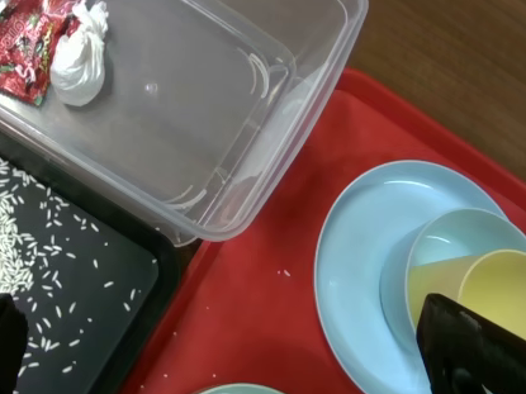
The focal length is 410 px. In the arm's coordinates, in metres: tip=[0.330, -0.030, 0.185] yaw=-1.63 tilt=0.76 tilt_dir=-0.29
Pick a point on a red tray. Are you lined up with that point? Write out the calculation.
Red tray: pixel (240, 333)
Where the gripper would land, going straight down: (159, 298)
Offset right in the image ≈ 0.057 m
Offset up in the image ≈ -0.024 m
Image right, in the arm's axes = (cos(yaw), sin(yaw)) = (cos(-1.63), sin(-1.63)) = (-0.059, -0.998)
Image up, in the arm's axes = (-sin(yaw), cos(yaw)) = (0.998, -0.059)
Move = offset right × image right + offset up × image up = 0.057 × (-0.059, -0.998) + (-0.024) × (0.998, -0.059) = (-0.027, -0.055) m
Target = tip + move = (0.330, -0.030) + (-0.027, -0.055) = (0.303, -0.085) m
Distance to move = √((-0.027)² + (-0.055)²) = 0.061 m
Lined up (within 0.02 m)? 0.061 ≥ 0.02, so no
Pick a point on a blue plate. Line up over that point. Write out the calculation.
Blue plate: pixel (408, 190)
Where the gripper would land, going straight down: (159, 298)
Offset right in the image ≈ 0.196 m
Offset up in the image ≈ 0.083 m
Image right, in the arm's axes = (cos(yaw), sin(yaw)) = (cos(-1.63), sin(-1.63)) = (-0.059, -0.998)
Image up, in the arm's axes = (-sin(yaw), cos(yaw)) = (0.998, -0.059)
Move = offset right × image right + offset up × image up = 0.196 × (-0.059, -0.998) + 0.083 × (0.998, -0.059) = (0.071, -0.201) m
Target = tip + move = (0.330, -0.030) + (0.071, -0.201) = (0.401, -0.231) m
Distance to move = √(0.071² + (-0.201)²) = 0.213 m
Lined up already (within 0.02 m)? 0.213 ≥ 0.02, so no
